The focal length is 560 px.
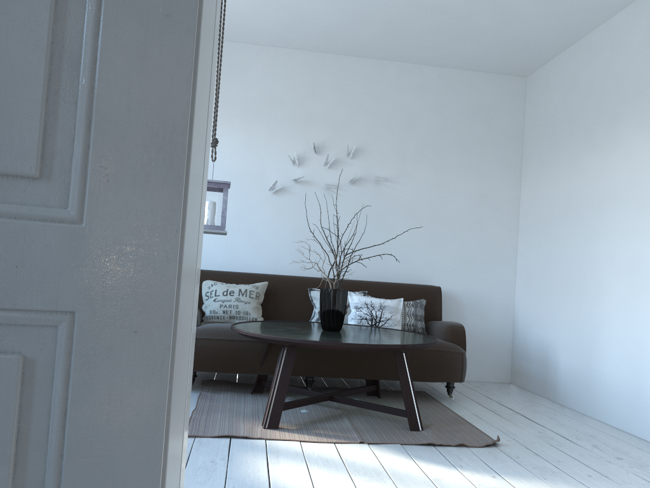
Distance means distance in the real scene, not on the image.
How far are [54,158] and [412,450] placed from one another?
251cm

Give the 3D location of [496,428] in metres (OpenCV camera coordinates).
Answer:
(1.04, 1.05, 3.40)

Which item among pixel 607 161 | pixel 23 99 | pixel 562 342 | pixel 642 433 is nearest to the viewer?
pixel 23 99

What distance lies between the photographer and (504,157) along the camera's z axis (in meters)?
5.15

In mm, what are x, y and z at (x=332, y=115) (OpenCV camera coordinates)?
(64, -1216, 4950)

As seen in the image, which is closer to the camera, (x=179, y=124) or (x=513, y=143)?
(x=179, y=124)

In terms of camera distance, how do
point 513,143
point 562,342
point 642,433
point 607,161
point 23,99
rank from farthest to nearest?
1. point 513,143
2. point 562,342
3. point 607,161
4. point 642,433
5. point 23,99

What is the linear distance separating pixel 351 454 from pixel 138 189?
2250 millimetres

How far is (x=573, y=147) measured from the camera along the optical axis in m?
4.35

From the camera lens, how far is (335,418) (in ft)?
11.0

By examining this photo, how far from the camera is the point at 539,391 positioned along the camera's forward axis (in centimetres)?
459

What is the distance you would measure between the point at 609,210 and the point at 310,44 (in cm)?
272

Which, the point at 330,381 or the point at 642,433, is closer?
the point at 642,433

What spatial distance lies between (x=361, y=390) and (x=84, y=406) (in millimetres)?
3245

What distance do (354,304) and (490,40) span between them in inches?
93.2

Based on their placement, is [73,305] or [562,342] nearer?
[73,305]

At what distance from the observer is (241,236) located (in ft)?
15.8

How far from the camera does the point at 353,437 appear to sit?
2.98m

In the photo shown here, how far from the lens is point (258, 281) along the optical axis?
15.0 ft

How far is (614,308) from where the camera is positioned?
12.2 feet

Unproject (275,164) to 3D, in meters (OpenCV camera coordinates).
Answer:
(-0.43, -0.78, 4.87)

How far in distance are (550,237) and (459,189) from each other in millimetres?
919

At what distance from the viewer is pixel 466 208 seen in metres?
5.09
